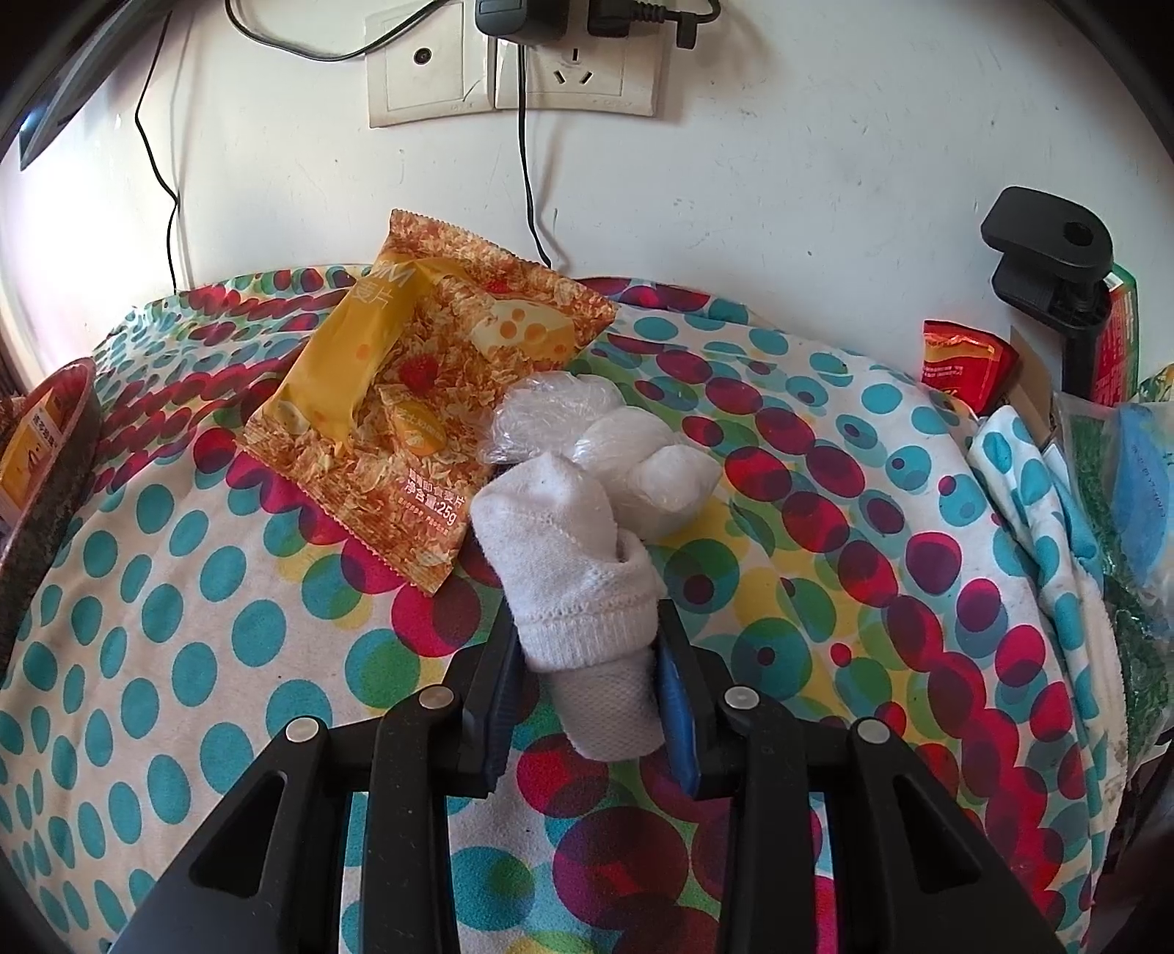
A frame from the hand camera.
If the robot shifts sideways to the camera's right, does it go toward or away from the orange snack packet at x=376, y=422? away from
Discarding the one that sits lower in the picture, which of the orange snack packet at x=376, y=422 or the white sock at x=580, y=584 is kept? the orange snack packet
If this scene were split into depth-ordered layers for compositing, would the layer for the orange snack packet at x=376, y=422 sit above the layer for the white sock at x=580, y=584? no
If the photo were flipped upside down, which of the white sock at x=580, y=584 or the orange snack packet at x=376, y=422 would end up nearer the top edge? the white sock
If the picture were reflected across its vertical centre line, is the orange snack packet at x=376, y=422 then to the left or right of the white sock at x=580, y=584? right
